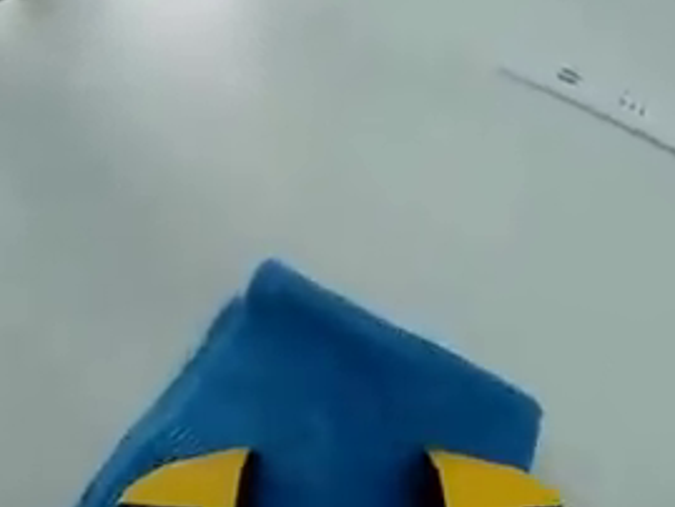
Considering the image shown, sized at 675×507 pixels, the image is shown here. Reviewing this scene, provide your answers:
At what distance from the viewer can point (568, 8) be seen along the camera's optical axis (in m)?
0.367

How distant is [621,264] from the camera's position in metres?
0.186

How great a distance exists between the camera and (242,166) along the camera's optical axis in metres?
0.221

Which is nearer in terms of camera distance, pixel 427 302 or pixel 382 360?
pixel 382 360

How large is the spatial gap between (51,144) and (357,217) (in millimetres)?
161

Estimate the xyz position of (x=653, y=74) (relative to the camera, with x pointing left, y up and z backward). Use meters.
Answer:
(-0.217, 0.118, -0.297)

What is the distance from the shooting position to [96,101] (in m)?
0.260

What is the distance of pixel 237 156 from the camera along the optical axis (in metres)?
0.227

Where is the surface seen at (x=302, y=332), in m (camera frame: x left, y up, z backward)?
(0.008, -0.019, -0.128)

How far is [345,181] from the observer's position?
0.706ft

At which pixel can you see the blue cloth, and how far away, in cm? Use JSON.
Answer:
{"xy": [337, 460], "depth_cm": 11.2}

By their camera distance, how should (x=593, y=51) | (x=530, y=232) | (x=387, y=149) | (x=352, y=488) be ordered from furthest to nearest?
(x=593, y=51)
(x=387, y=149)
(x=530, y=232)
(x=352, y=488)

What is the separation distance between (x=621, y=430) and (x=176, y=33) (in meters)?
0.330

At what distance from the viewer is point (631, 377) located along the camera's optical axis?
15.3 centimetres

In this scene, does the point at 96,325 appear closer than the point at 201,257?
Yes

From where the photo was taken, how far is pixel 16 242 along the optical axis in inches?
7.46

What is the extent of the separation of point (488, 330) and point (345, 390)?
6.7 cm
